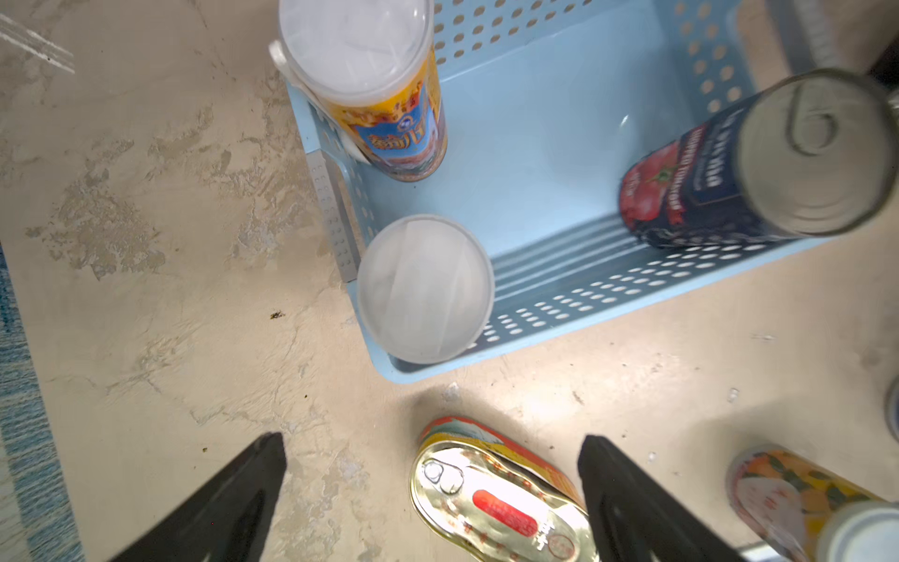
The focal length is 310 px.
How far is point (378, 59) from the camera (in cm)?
11.8
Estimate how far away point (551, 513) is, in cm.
21.9
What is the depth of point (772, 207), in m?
0.143
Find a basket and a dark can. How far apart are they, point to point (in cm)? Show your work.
Basket: pixel (572, 85), depth ≈ 25.2 cm
Dark can: pixel (784, 168), depth ≈ 14.1 cm
Difference across the image ≈ 10.8 cm
Depth difference = 25.2 − 14.1 = 11.1 cm
Total distance = √(difference across the image² + depth difference²) = √(10.8² + 11.1²) = 15.5 cm
